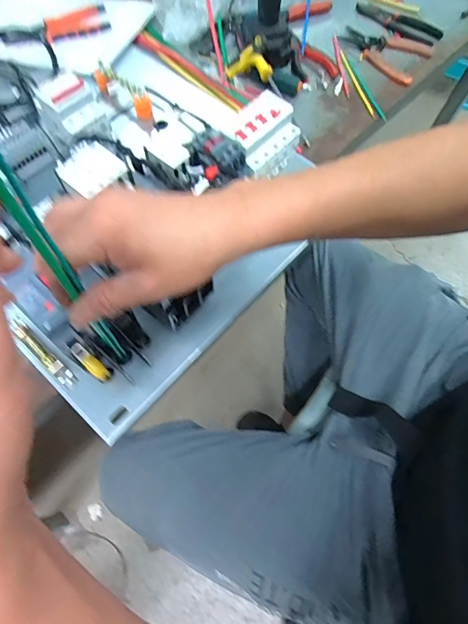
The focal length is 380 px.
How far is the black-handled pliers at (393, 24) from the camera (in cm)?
65.7
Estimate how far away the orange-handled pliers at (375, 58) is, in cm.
62.7
